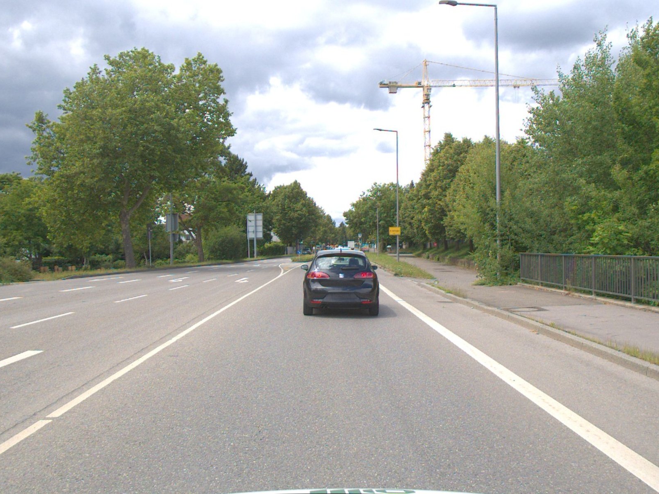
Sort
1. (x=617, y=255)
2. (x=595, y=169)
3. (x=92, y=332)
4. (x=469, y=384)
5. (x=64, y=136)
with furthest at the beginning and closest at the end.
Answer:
(x=64, y=136) → (x=595, y=169) → (x=617, y=255) → (x=92, y=332) → (x=469, y=384)

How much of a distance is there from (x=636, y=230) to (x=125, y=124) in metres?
35.5

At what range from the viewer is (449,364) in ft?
29.0

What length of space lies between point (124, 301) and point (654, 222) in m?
14.6

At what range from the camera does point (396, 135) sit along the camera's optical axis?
53.2 m

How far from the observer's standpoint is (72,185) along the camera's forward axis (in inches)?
1671

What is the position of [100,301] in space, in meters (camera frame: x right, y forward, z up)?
(-6.70, 19.45, -1.51)

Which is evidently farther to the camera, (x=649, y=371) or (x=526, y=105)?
(x=526, y=105)

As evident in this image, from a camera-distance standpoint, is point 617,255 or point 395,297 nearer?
point 617,255

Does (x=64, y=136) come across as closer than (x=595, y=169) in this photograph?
No

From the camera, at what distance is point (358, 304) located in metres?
14.0

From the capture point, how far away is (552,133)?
23874 millimetres

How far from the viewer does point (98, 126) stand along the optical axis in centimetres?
4000

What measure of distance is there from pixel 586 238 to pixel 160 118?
2839 centimetres

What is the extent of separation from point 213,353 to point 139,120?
1530 inches

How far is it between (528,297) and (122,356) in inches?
481

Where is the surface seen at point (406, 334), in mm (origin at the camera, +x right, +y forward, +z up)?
(1380, 11981, -1495)

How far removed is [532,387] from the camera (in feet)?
24.1

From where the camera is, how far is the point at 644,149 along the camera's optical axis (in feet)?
62.0

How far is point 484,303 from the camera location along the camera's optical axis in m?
17.4

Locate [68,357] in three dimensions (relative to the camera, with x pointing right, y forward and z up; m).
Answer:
(-3.65, 9.33, -1.48)

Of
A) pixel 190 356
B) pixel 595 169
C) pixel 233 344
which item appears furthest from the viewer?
pixel 595 169

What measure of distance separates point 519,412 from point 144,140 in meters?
39.1
